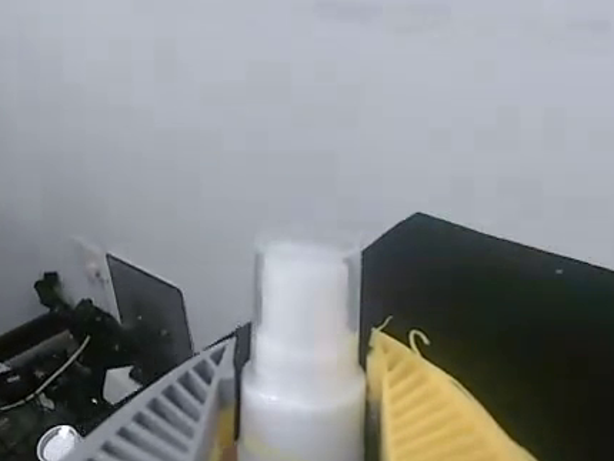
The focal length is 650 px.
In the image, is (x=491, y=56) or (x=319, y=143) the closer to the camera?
(x=491, y=56)

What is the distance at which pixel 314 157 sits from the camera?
86.7 centimetres

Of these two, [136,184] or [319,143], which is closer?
[319,143]

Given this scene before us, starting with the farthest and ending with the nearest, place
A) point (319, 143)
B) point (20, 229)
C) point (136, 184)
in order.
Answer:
1. point (20, 229)
2. point (136, 184)
3. point (319, 143)

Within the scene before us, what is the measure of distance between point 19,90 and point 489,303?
1.136 m

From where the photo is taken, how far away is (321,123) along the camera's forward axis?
0.834 m

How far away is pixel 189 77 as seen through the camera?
38.49 inches

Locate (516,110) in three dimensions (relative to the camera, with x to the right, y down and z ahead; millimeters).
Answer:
(211, -121, 649)

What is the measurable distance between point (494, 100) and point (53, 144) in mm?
1019

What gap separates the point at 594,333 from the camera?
57.4 cm

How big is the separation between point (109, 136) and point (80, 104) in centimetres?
9.2

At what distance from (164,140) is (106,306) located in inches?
23.63

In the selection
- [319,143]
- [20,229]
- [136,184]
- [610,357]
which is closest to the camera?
[610,357]

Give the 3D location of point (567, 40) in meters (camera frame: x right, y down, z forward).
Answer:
(0.238, -0.173, 0.589)

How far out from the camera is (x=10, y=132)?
4.877 feet

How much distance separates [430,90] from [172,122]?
0.495 m

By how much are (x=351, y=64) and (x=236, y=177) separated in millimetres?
308

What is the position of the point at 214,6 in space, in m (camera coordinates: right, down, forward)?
(-0.124, -0.301, 0.878)

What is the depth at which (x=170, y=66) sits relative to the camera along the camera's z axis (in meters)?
0.997

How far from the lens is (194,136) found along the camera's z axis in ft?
3.366

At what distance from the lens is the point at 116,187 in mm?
1266

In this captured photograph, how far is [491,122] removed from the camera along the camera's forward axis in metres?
0.674
